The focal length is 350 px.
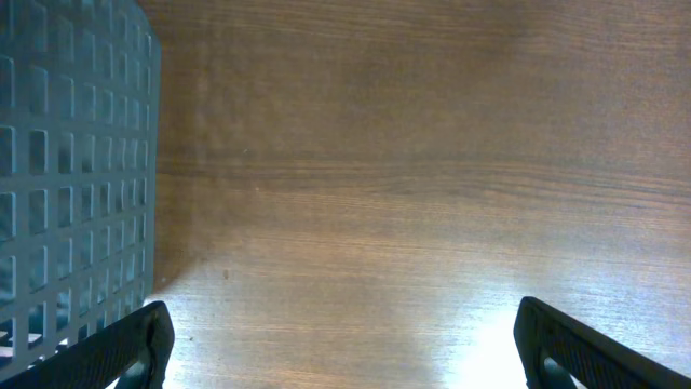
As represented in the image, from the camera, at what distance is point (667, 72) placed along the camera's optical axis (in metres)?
0.396

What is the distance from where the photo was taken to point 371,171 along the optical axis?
0.404 m

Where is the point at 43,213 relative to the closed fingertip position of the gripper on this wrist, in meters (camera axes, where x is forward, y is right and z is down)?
(0.129, -0.196, -0.022)

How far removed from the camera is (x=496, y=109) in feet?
1.309

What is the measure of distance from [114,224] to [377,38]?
0.327m

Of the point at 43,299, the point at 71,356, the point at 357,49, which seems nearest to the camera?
the point at 71,356

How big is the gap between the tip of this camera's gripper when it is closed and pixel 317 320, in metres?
0.343

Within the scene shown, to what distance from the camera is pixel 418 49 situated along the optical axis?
0.393 meters

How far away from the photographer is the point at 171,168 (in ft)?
1.319

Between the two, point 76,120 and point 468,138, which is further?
point 468,138

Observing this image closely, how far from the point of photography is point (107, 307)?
31.0 cm

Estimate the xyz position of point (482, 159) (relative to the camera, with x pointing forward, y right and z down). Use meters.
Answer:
(0.403, 0.155, -0.042)

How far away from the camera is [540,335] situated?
0.082 meters

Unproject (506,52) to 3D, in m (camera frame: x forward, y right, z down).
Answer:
(0.394, 0.180, -0.162)

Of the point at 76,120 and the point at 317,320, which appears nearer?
the point at 76,120

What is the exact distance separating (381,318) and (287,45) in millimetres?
333

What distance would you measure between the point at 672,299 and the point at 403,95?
1.328ft

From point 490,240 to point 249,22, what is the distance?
0.372m

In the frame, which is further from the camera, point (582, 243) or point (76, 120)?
point (582, 243)

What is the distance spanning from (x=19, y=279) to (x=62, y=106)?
0.372 feet

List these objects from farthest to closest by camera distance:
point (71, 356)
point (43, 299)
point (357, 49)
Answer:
point (357, 49) > point (43, 299) > point (71, 356)

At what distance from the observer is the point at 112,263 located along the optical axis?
0.317m

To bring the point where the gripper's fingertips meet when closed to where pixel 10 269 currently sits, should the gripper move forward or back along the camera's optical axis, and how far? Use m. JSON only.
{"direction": "forward", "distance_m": 0.106}

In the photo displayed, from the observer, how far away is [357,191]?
0.405m

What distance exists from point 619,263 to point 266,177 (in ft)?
1.409

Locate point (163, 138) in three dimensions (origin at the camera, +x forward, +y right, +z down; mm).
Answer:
(400, -211, -65)

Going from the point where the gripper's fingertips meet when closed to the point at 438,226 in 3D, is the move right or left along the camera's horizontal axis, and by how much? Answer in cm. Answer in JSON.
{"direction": "right", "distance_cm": 10.7}
